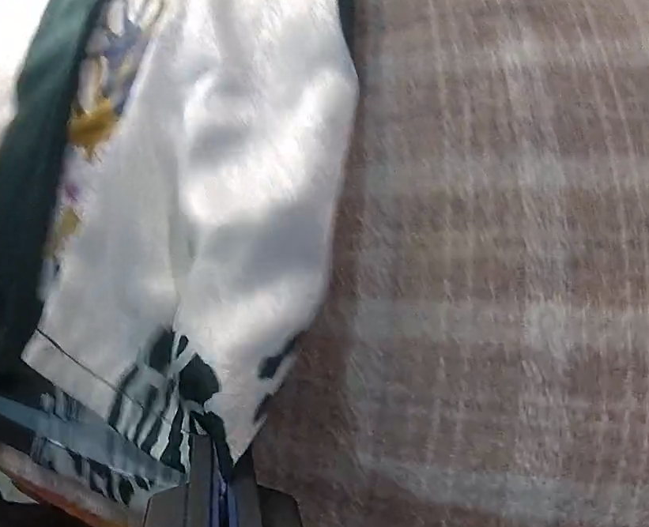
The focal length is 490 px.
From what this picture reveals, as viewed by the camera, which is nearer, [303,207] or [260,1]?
[303,207]

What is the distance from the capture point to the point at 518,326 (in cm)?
13.1

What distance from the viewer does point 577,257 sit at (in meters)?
0.13

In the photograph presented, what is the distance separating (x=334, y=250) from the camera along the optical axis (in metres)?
0.16

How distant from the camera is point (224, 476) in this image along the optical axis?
10.0 cm

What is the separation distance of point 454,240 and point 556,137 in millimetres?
47

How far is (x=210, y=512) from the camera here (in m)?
0.08

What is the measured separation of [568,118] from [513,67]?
0.03 metres

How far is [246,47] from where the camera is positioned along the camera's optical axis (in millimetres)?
167

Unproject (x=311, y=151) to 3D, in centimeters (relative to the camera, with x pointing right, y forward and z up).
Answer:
(-0.3, 14.2, 3.3)

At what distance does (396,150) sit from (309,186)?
0.04m

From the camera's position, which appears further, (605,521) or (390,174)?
(390,174)

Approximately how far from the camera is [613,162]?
12.8 cm

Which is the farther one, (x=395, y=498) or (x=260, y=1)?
(x=260, y=1)

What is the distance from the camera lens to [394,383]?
0.14 metres

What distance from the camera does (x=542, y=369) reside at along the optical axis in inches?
4.93

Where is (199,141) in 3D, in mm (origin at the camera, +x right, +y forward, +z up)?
(-41, 159, 42)

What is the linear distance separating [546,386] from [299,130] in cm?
10.3

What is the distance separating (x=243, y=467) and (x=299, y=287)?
5.0cm

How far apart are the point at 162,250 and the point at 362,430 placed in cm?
8.7

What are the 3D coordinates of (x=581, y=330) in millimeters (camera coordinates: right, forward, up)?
(73, 123, -16)
